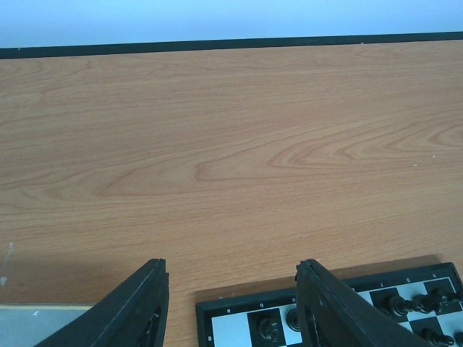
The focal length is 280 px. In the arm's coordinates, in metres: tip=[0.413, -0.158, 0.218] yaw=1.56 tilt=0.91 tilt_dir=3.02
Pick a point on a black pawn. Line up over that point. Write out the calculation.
Black pawn: at (430, 335)
Where the gripper would land: (206, 303)
Offset right in the picture ~ 0.215 m
Offset up in the picture ~ -0.028 m
Picture right, in the arm's axes = (cos(yaw), sin(yaw)) = (cos(1.56), sin(1.56)) = (0.011, 1.000)
Picture up, in the arm's axes = (-sin(yaw), cos(yaw)) = (-1.000, 0.011)
Move = offset right * picture right + offset up * picture up = 0.215 * (0.011, 1.000) + (-0.028) * (-1.000, 0.011) = (0.030, 0.215) m
Target = tip + move = (0.413, -0.158) + (0.030, 0.215) = (0.443, 0.057) m
Length of the move = sqrt(0.030**2 + 0.215**2) = 0.217 m
Already lined up (within 0.02 m)? 0.217 >= 0.02, so no
